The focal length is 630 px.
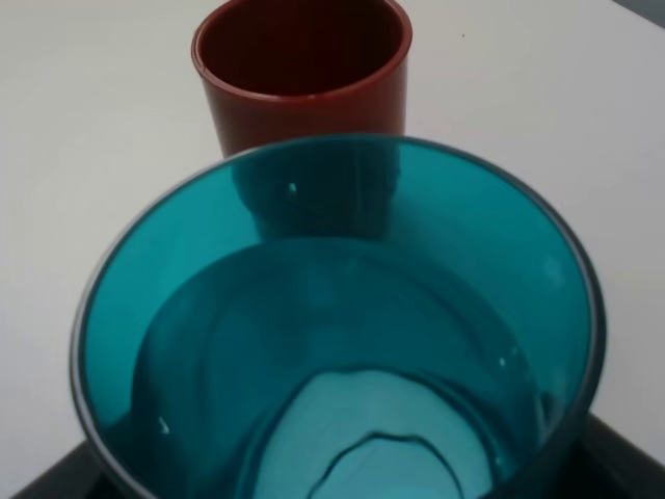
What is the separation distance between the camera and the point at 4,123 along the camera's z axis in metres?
0.365

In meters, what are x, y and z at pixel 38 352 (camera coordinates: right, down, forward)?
(-0.126, 0.044, 0.272)

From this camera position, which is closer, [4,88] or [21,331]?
[21,331]

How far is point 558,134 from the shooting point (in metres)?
0.328

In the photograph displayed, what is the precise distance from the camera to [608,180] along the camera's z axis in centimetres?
30.7

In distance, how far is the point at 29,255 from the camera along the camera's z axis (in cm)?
30.5

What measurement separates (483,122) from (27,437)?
259mm

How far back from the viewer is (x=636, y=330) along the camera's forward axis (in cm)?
25.8

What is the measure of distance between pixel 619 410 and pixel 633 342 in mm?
31

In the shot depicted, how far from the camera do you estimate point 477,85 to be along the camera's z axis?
0.355 metres

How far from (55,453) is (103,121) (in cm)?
19.2

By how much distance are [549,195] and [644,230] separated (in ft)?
0.144

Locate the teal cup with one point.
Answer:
(333,344)

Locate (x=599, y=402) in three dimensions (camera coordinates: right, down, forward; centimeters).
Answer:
(10.0, 5.7, 24.1)

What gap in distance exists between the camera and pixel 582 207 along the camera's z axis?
298 mm

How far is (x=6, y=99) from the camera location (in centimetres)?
37.9
